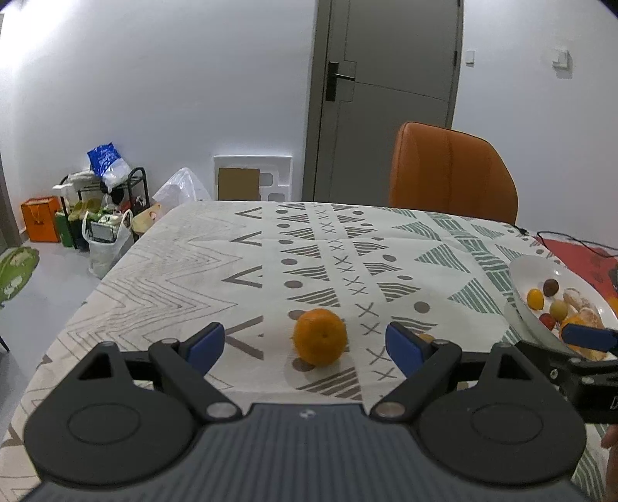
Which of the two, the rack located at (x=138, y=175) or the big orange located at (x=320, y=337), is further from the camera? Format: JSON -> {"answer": "rack"}
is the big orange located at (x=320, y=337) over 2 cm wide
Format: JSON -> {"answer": true}
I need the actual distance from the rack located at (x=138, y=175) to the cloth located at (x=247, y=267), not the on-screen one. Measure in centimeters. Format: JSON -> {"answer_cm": 164.1}
